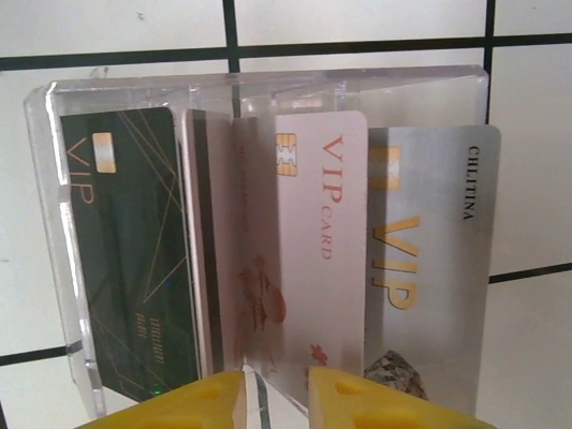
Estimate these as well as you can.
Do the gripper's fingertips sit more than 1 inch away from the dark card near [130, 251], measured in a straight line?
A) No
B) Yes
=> B
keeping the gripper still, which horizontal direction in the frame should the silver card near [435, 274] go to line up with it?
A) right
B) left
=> B
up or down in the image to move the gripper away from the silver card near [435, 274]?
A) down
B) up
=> A
